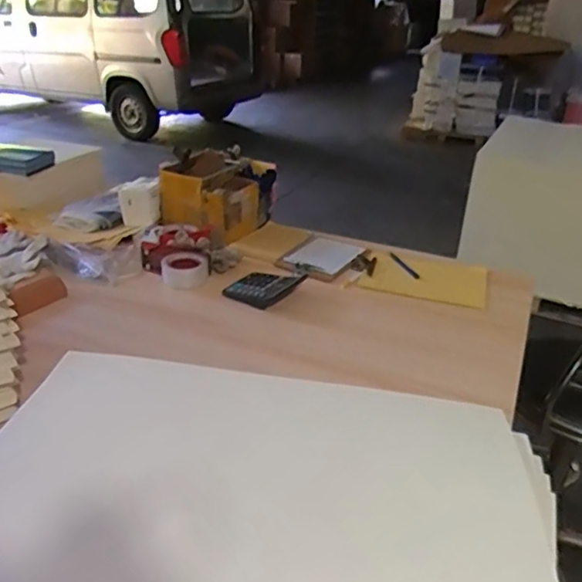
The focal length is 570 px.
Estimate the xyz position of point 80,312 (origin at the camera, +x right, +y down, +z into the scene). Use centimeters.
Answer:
(-40.1, 4.2, 109.5)

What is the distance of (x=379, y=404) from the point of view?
65.0 cm

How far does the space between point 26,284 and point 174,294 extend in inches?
11.71

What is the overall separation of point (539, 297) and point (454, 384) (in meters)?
2.055

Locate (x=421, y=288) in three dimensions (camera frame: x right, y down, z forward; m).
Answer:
(0.275, -0.006, 1.217)

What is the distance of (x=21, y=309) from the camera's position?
42.04 inches

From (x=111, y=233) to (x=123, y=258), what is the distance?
147 mm

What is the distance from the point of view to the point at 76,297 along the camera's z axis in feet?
3.727

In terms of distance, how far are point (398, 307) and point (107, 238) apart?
27.31 inches

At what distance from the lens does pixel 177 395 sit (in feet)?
1.986

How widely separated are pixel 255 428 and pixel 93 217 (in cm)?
100.5

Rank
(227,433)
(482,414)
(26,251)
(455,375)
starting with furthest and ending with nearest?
(26,251) → (455,375) → (482,414) → (227,433)

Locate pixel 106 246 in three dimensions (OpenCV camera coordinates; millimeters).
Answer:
(-421, -101, 1308)

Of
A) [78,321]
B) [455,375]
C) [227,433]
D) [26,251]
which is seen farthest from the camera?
[26,251]

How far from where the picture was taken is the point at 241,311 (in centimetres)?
110.9

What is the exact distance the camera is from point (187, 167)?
1497 mm

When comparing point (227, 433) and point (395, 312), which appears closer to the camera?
point (227, 433)

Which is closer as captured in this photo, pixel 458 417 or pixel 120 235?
pixel 458 417

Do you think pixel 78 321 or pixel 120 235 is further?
pixel 120 235

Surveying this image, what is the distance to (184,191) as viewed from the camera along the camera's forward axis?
4.704 ft

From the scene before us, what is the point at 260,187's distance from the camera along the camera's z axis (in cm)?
143.1

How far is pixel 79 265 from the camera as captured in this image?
4.006ft

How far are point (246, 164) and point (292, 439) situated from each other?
1.043m
